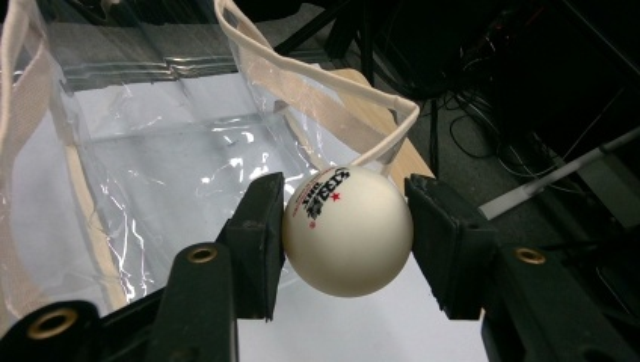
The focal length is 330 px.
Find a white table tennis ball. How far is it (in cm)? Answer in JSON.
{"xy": [347, 223], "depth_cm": 8.5}
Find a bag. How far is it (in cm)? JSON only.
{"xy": [141, 139], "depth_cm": 35.4}
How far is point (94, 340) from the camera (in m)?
0.055
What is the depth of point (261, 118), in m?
0.421
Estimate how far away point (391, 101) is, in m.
0.215
